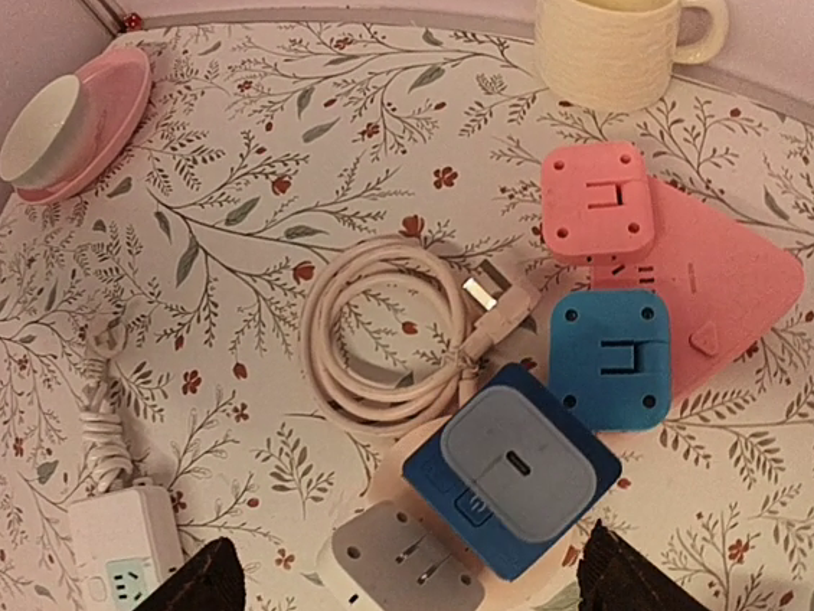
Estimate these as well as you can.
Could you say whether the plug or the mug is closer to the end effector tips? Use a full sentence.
Weighing the plug against the mug, the one closer to the hand is the plug.
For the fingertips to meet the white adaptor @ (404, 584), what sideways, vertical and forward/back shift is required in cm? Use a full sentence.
Relative to the jaws and in their own frame, the white adaptor @ (404, 584) is 0.2 centimeters left, 8.3 centimeters down and 5.0 centimeters forward.
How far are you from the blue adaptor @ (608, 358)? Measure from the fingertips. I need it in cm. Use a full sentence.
Measured at the fingertips, my distance to the blue adaptor @ (608, 358) is 14.6 centimeters.
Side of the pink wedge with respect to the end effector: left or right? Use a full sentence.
To reach the pink wedge, the hand has to go right.
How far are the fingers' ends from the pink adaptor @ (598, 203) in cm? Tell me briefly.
Distance from the fingertips to the pink adaptor @ (598, 203): 19.6 centimeters.
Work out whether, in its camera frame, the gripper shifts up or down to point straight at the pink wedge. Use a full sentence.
Per the wrist feed, pointing the jaws at the pink wedge needs a move up.
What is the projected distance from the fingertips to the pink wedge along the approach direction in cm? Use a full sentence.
The pink wedge lies ahead of the gripper tips, along the gripper axis, by 12.5 centimeters.
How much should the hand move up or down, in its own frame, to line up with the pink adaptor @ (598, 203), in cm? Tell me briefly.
The gripper should go 4.0 centimeters up.
